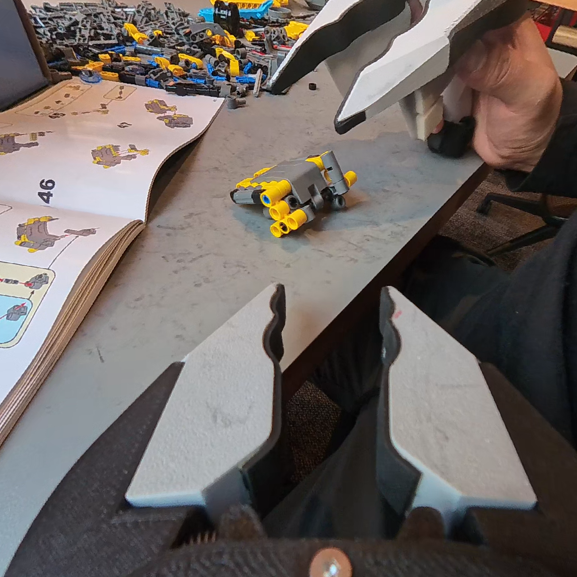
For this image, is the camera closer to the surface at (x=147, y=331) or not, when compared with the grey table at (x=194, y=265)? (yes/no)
Yes.
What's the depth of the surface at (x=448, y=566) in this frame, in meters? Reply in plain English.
The z-distance from the camera to the surface at (x=448, y=566) is 0.044 meters.
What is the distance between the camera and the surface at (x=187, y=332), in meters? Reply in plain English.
From where the picture was taken, the surface at (x=187, y=332) is about 0.158 meters away.
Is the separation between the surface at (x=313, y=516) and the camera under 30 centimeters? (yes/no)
Yes.
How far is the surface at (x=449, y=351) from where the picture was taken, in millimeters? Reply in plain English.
The range from the camera to the surface at (x=449, y=351) is 90 millimeters.
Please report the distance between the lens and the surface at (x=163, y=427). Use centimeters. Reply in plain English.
The surface at (x=163, y=427) sits 7.7 centimeters from the camera.
